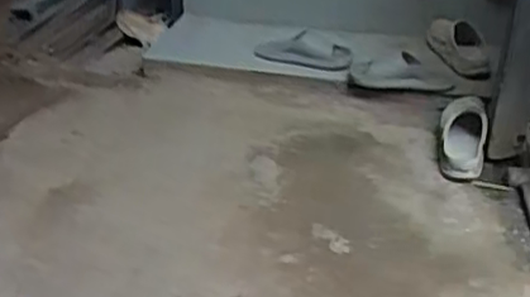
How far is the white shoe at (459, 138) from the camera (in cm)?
171.5
